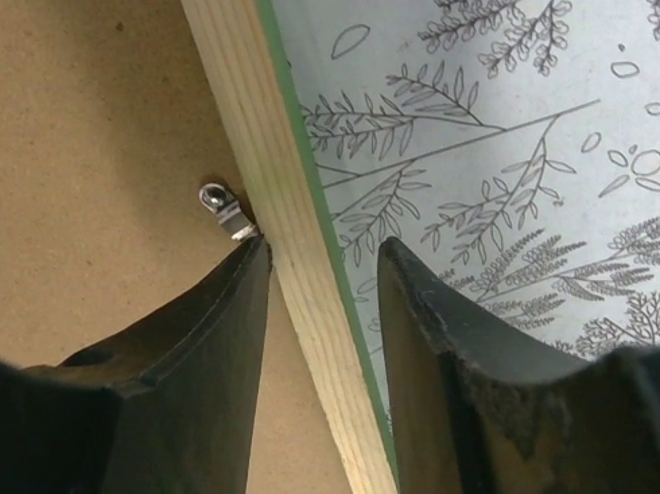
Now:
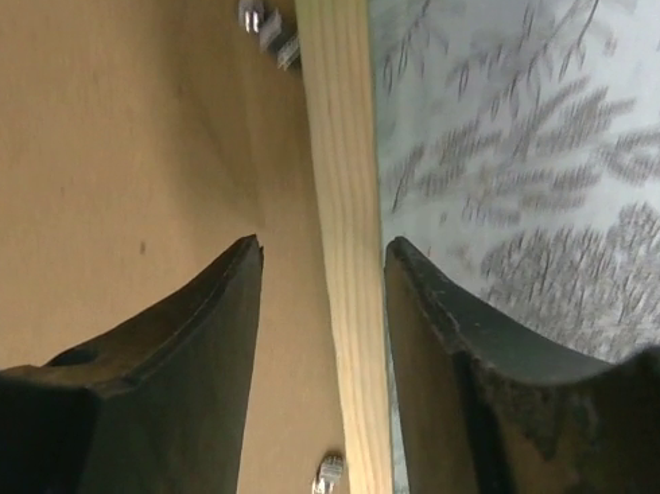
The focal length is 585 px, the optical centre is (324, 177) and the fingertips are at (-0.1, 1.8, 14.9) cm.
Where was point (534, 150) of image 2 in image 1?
[503, 286]
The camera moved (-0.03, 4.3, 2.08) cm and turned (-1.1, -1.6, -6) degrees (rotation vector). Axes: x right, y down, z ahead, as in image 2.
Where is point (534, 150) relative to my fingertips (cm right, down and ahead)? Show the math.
Same point in image 1: (503, 286)
Lens distortion: small
Corrected for the turn = (503, 286) rotated by (1.1, 1.6, 6) degrees = (508, 294)
Shift in y = 294 - 150 = 144 px
Pixels from centre = 294 - 177 = 117 px
Depth = (focal length × move down - pixels from centre × move ahead) / shift = (585 × 4.3 - 117 × 2.08) / 144 = (2515.5 - 243.36) / 144 = 2272.14 / 144 = 15.8 cm
Right of the camera = (x - centre x) × depth / focal length = (534 - 324) × 15.8 / 585 = 5.7 cm
Down from the camera = (y - centre y) × depth / focal length = (150 - 177) × 15.8 / 585 = -0.7 cm
From the fingertips = (right, down, depth) - fingertips = (5.7, -0.7, 15.8) - (-0.1, 1.8, 14.9) = (5.8, -2.5, 0.9) cm
Is that point where the fingertips would close? no
